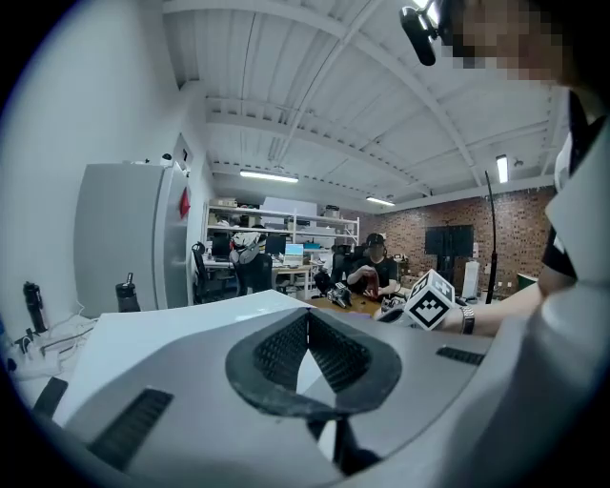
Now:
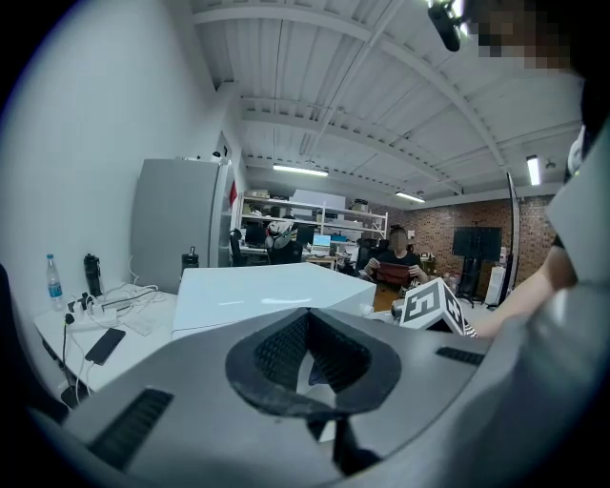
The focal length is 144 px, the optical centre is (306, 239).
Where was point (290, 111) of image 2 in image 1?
[257, 114]
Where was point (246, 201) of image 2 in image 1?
[212, 210]
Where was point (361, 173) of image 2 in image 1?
[332, 179]
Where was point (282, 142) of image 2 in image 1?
[250, 147]
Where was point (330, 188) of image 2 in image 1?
[300, 195]
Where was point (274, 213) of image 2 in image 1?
[243, 223]
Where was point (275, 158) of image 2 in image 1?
[243, 164]
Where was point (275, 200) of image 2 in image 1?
[243, 209]
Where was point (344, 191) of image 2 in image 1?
[315, 197]
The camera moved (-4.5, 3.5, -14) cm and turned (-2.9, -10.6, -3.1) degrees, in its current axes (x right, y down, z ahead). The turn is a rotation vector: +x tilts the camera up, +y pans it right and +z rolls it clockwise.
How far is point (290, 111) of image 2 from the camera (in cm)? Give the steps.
Same point in image 1: (257, 114)
Lens distortion: too large to triangulate
Estimated depth ≈ 173.4 cm
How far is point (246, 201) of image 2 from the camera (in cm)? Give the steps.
Same point in image 1: (212, 210)
Lens distortion: too large to triangulate
Estimated depth ≈ 324.0 cm
